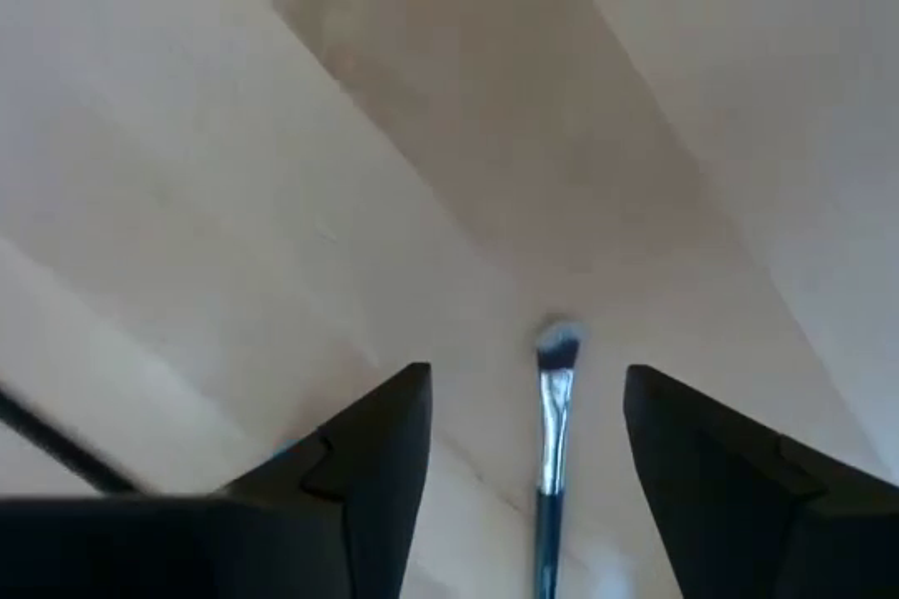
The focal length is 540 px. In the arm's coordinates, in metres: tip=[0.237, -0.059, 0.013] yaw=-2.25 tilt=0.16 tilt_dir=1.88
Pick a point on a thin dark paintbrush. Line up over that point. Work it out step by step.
Thin dark paintbrush: pixel (548, 448)
Where the gripper would land: (536, 318)
Offset right in the picture ≈ 0.005 m
Offset up in the picture ≈ -0.041 m
Picture right, in the arm's axes = (cos(yaw), sin(yaw)) = (cos(-2.25), sin(-2.25)) = (-0.628, -0.778)
Picture up, in the arm's axes = (-sin(yaw), cos(yaw)) = (0.778, -0.628)
Move = offset right × picture right + offset up × picture up = 0.005 × (-0.628, -0.778) + (-0.041) × (0.778, -0.628) = (-0.035, 0.022) m
Target = tip + move = (0.237, -0.059) + (-0.035, 0.022) = (0.202, -0.037) m
Distance to move = √((-0.035)² + 0.022²) = 0.041 m
Lined up already (within 0.02 m)? 0.041 ≥ 0.02, so no
